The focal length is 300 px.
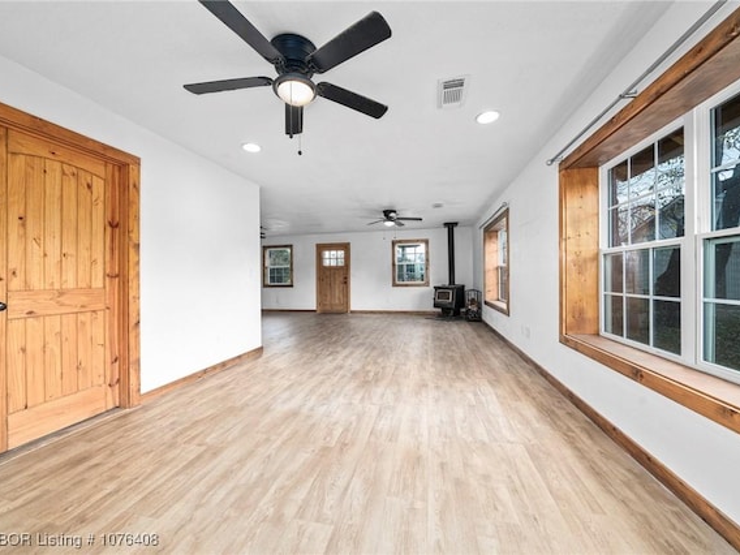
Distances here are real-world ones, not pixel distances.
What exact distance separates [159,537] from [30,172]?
2.39m

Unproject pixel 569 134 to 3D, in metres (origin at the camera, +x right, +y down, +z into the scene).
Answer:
(1.65, -1.18, 2.43)

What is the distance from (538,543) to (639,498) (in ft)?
2.16

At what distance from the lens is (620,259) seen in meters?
2.25

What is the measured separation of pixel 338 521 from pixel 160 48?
2.67 metres

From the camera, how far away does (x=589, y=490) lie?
1475mm

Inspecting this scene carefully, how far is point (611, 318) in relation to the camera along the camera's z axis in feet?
7.74

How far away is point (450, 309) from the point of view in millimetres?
7391

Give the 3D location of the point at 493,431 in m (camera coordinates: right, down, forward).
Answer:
(0.86, 1.07, 2.05)

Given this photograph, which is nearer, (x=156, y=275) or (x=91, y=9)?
(x=91, y=9)

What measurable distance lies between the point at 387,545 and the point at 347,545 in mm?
164

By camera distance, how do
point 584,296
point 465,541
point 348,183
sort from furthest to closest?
1. point 348,183
2. point 584,296
3. point 465,541

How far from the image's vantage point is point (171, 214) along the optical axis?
291 centimetres

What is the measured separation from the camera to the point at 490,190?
15.2 feet

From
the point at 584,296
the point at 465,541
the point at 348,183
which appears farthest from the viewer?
the point at 348,183

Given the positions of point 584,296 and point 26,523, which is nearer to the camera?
point 26,523

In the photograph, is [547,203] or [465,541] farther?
[547,203]

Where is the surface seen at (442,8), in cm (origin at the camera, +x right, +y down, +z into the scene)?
(35, -131, 144)

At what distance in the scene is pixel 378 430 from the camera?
210 centimetres

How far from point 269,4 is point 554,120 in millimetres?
2302

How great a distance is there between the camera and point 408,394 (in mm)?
2754

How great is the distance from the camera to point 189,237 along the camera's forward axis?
10.2 feet

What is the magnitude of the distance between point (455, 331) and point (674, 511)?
4544 mm
